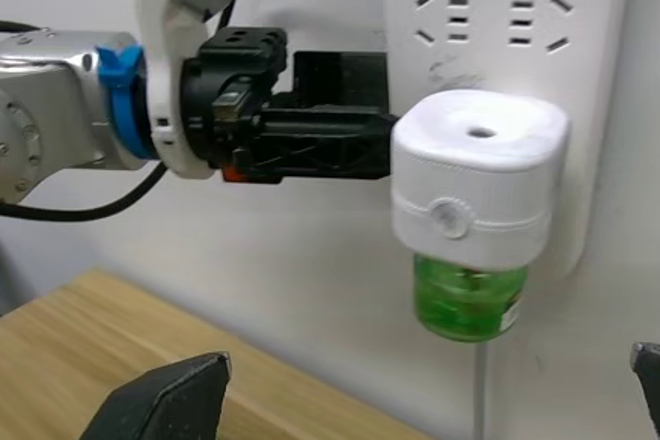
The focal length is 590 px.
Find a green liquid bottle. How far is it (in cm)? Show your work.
Position in the image: (467, 306)
Endpoints: (415, 295), (517, 307)
Size in the image = √((517 − 415)² + (307 − 295)²) = 103 px
True size ≈ 3.9 cm
Distance = focal length × true size / size in the image = 590 × 3.9 / 103 = 22.3 cm
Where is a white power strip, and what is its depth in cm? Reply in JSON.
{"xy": [511, 20], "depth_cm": 20.6}
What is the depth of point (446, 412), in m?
0.415
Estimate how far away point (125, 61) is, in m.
0.237
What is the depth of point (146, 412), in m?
0.074
